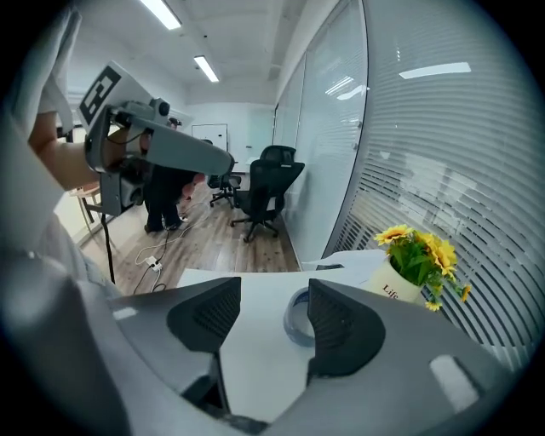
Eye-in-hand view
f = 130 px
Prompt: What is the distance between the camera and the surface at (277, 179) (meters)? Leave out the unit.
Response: 1.06

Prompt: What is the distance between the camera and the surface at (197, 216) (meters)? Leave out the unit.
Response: 1.78

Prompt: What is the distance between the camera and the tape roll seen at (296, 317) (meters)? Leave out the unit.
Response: 0.19

